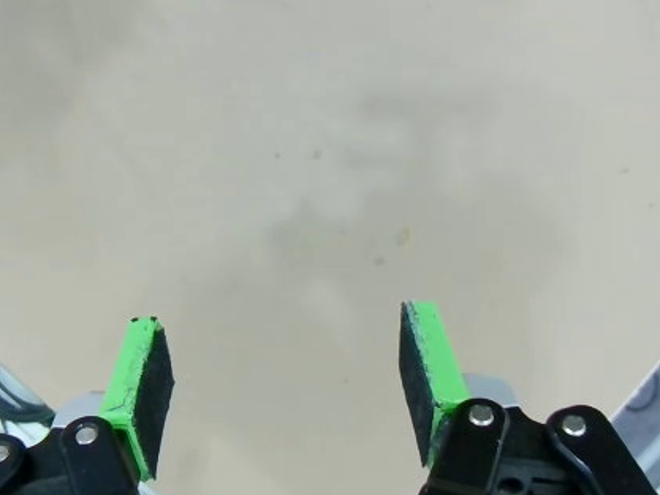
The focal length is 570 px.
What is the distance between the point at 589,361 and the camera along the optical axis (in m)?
0.393

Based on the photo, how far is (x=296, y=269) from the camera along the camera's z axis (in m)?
0.386

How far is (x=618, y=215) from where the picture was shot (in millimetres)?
372

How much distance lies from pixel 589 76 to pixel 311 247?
0.225 meters

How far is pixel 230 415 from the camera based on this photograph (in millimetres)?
411

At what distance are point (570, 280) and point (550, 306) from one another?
0.023m

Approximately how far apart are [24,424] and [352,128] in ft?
1.651

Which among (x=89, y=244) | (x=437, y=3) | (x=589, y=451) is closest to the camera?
(x=589, y=451)

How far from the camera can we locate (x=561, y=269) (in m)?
0.381

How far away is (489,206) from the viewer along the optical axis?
37.4cm

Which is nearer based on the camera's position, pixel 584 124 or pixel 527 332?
pixel 584 124

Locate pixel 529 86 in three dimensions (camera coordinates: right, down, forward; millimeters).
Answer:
(135, -105, 357)

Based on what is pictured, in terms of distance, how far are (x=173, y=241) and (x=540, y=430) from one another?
324 millimetres

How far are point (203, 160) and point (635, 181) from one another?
30.3 cm

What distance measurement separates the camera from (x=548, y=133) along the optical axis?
363 mm

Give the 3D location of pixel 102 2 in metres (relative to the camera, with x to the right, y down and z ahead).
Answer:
(-0.158, -0.172, 0.353)

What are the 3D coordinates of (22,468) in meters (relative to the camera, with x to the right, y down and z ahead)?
(-0.053, 0.040, 0.086)

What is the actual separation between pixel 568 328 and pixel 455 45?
0.213 meters

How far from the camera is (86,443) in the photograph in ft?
0.297

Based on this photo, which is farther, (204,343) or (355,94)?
(204,343)

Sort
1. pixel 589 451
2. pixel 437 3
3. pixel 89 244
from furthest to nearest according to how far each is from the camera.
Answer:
pixel 89 244
pixel 437 3
pixel 589 451

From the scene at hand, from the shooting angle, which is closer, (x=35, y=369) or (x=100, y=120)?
(x=100, y=120)

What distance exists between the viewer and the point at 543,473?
0.310 ft
